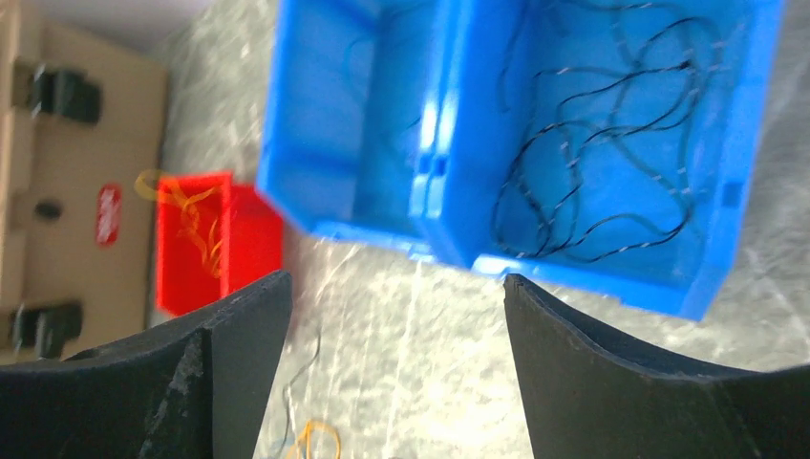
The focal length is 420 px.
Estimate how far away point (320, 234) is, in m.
0.366
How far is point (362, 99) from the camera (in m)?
0.401
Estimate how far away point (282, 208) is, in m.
0.341
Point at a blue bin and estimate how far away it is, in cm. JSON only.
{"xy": [603, 215], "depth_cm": 30.1}
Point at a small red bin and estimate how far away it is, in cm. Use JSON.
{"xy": [245, 224], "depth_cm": 41.2}
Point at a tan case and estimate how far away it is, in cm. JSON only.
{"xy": [72, 160], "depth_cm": 47.6}
